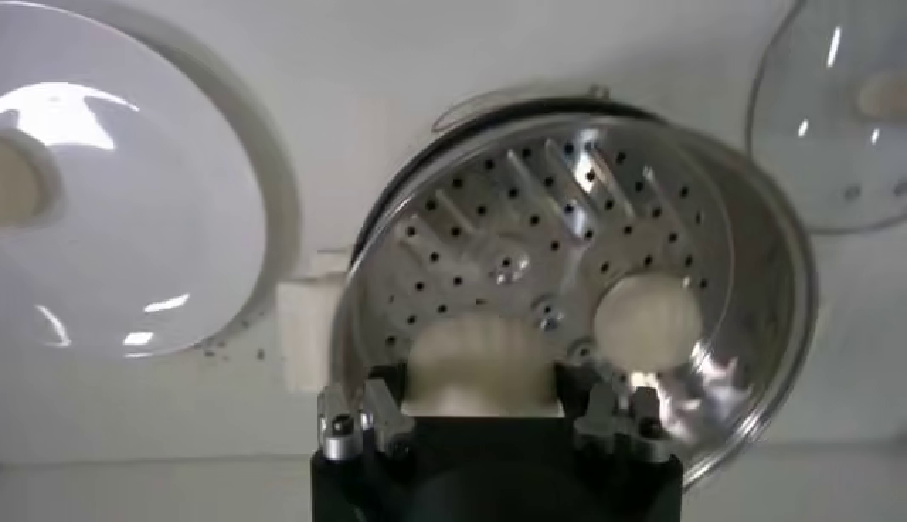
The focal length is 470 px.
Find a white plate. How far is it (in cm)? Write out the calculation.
Position in the image: (131, 265)
Edge pixels: (40, 180), (254, 180)
Size in the image = 254 - 40 = 214 px
Physical size ~ 19.2 cm
Depth = focal length * physical size / size in the image = 470 * 19.2 / 214 = 42.2 cm
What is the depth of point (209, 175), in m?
0.419
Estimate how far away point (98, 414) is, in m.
0.528
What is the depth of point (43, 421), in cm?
52.6
